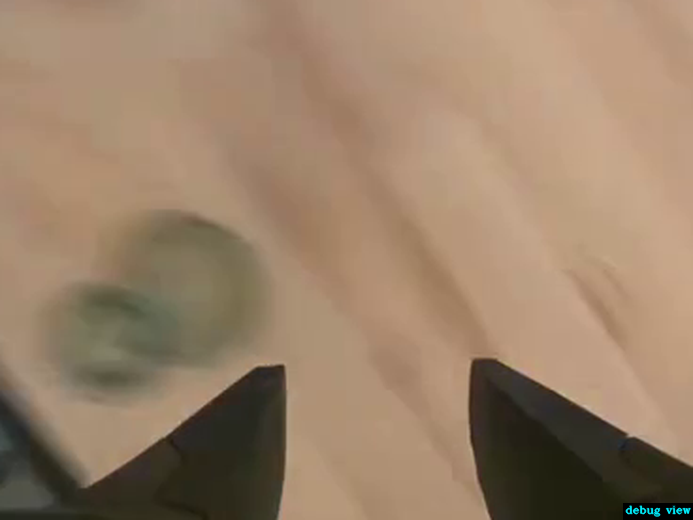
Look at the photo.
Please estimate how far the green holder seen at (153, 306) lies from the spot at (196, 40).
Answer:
11.9 cm.
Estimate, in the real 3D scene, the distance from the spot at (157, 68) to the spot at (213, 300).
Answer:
10.4 cm.
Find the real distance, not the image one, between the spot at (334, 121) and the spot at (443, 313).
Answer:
9.6 cm.
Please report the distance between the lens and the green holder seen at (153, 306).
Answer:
27.6 cm.
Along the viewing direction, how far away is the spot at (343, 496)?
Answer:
28.4 cm.
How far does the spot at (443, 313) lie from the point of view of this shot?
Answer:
27.1 cm.
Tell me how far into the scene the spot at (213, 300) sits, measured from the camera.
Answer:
27.4 cm.
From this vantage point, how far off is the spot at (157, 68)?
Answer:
26.3 cm.
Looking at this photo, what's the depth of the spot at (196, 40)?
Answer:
26.1 cm.
